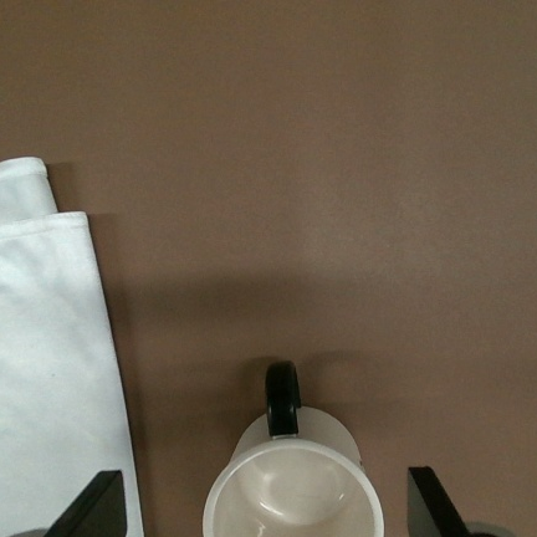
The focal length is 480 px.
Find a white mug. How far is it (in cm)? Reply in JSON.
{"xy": [295, 517], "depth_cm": 33.3}
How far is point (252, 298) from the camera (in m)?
0.329
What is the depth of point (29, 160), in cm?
31.9
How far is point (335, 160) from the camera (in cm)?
32.2
